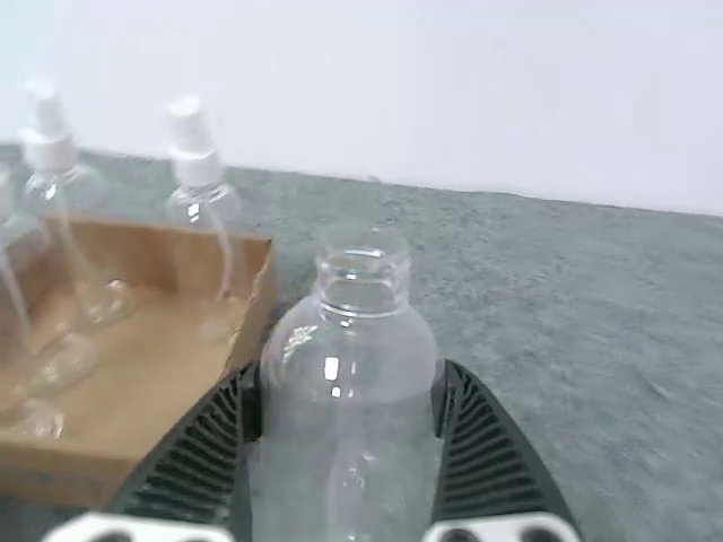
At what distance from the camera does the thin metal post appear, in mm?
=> I don't see the thin metal post anywhere in the frame.
Point to the uncapped bottle, then give the depth in mm.
=> (345, 326), 117 millimetres
How much distance separates the camera from the spot at pixel (166, 181), in mm?
=> about 458 millimetres
What is the depth value of the spot at pixel (549, 124), in mm?
=> about 432 millimetres
